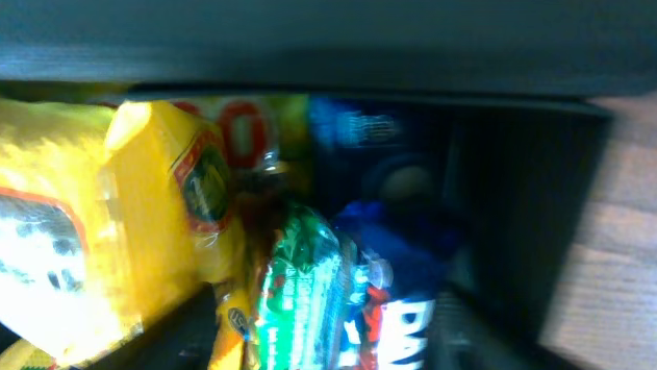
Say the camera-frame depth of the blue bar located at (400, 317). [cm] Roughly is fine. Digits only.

9

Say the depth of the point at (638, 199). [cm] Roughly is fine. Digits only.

13

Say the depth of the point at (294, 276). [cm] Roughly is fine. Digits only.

9

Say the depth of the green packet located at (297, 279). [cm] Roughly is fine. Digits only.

9

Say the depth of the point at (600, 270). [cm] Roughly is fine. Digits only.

14

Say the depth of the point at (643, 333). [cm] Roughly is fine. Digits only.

15

